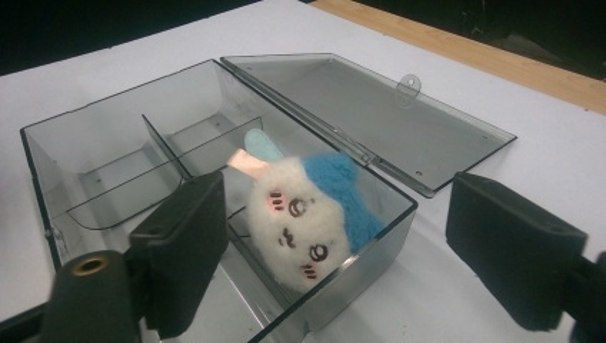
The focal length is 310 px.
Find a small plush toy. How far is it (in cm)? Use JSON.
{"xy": [312, 223], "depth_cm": 12.6}
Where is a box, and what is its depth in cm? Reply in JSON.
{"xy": [116, 152], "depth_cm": 21.7}
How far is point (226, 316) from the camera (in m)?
0.141
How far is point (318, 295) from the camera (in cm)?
10.4
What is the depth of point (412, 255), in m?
0.160
